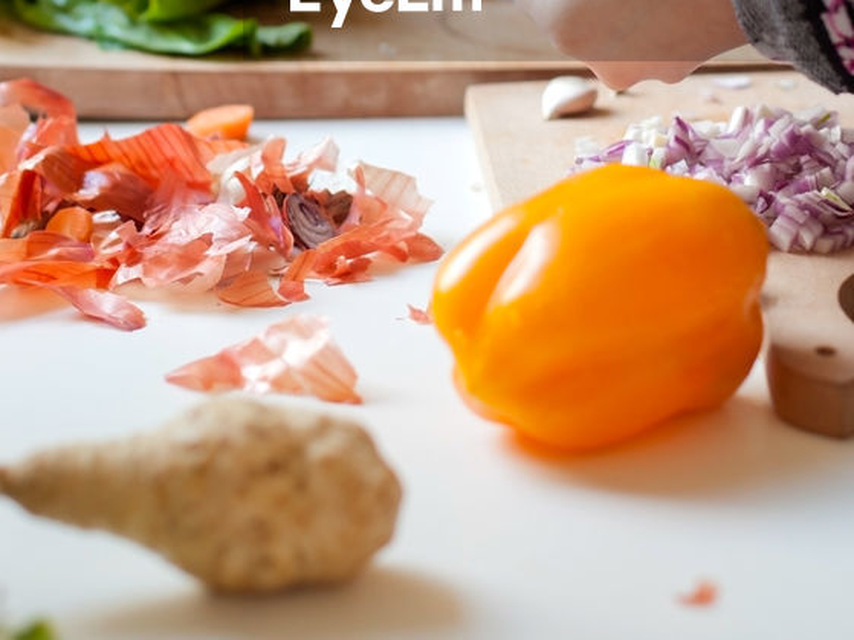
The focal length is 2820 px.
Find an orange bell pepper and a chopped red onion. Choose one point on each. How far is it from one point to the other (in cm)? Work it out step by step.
Orange bell pepper: pixel (605, 306), depth ≈ 92.9 cm
Chopped red onion: pixel (799, 173), depth ≈ 106.7 cm
Gap in the image plane ≈ 8.4 cm
Depth gap = 106.7 - 92.9 = 13.8 cm
Distance = sqrt(gap in the image plane^2 + depth gap^2) = sqrt(8.4^2 + 13.8^2) = 16.2 cm
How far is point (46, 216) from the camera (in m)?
1.071
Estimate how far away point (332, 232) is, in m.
1.073
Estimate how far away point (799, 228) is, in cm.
103.1
